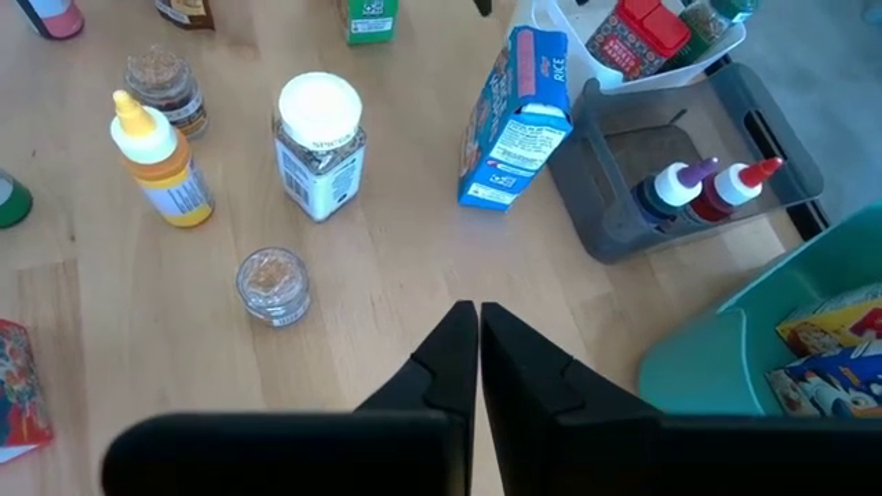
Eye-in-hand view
The small jar at (x=270, y=277) lies at roughly 25.6 cm from the camera.
The teal plastic bin lies at roughly 27.0 cm from the camera.
The yellow bottle lies at roughly 23.2 cm from the camera.
The blue-and-white carton lies at roughly 26.8 cm from the camera.
The white-capped jar at (x=320, y=132) lies at roughly 24.2 cm from the camera.
The physical length of the blue-and-white carton comes to roughly 13.4 cm.
